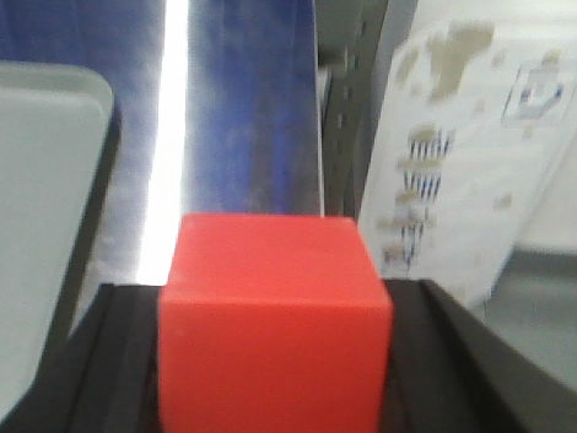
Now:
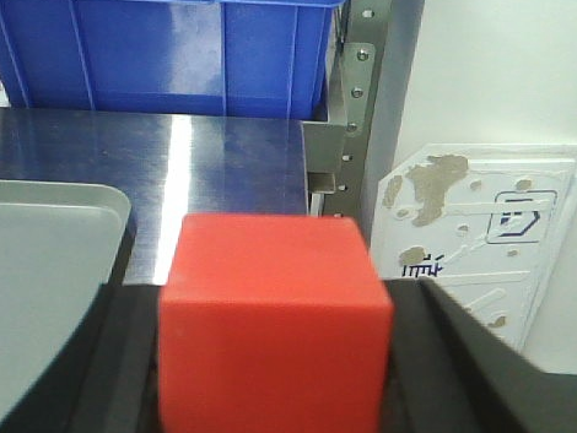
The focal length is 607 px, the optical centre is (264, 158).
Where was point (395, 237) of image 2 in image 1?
[406, 113]
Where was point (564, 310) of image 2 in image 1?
[572, 187]
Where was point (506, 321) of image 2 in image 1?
[512, 197]
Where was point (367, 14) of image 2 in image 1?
out of view
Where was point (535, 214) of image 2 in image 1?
[558, 90]
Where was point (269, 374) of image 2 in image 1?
moved
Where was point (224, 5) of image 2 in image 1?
out of view
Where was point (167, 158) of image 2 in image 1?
[157, 37]
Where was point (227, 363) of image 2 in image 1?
moved
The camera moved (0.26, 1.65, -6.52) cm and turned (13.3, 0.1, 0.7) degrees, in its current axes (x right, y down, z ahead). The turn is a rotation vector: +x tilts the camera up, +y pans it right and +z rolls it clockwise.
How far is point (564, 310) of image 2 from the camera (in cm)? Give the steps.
In image 1: (572, 187)
Lens distortion: small
With the camera's turn undone = (572, 187) rotated by (-13.3, -0.1, -0.7) degrees = (584, 328)
Disparity in x = 584 - 564 = 20 px
Pixels from centre = 584 - 264 = 320 px
Depth = (focal length · move right - pixels from centre · move ahead) / disparity = (607 · 0.26 - 320 · (-6.52)) / 20 = (157.82 - (-2086.4)) / 20 = 2244.22 / 20 = 112.2 cm
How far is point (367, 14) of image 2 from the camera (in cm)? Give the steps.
In image 1: out of view, so can't triangulate
Depth ≈ 70.1 cm
